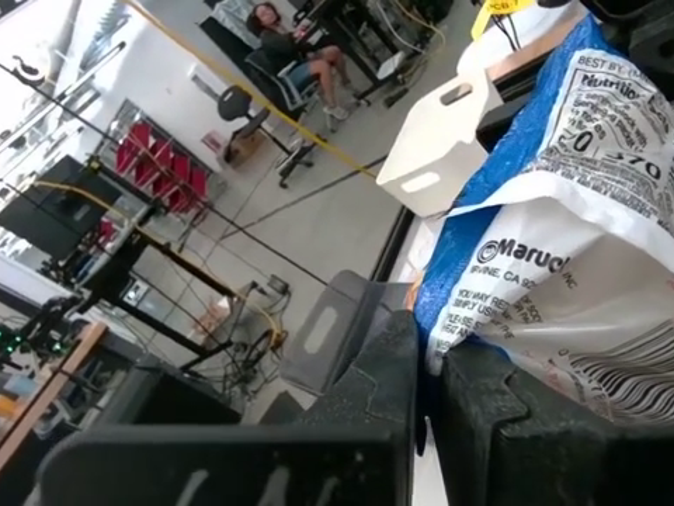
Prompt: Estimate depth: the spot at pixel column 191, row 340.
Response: 3.056 metres

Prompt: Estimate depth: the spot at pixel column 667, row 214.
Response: 0.090 metres

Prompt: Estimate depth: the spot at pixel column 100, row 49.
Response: 4.938 metres

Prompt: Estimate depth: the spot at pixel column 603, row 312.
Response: 0.087 metres

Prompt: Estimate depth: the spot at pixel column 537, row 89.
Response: 0.109 metres

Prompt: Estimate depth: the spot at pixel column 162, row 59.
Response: 5.292 metres

